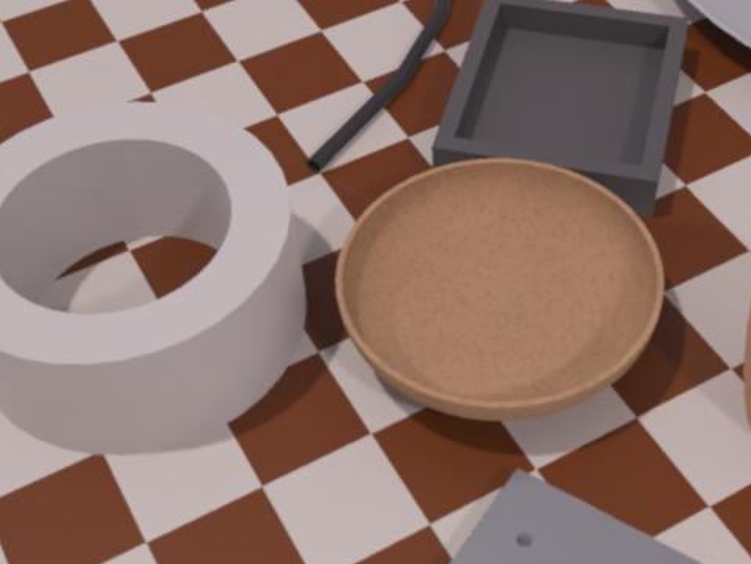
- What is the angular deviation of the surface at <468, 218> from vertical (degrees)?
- 50 deg
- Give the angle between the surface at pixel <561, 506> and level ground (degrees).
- 0 deg
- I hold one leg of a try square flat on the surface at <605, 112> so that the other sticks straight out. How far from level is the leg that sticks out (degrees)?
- 90 deg
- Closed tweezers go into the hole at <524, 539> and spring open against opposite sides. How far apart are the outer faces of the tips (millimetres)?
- 5 mm
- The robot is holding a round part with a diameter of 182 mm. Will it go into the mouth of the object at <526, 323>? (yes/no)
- no
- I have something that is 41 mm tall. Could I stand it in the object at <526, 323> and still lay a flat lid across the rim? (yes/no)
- no
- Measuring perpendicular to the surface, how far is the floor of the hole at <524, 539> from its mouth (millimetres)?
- 4 mm
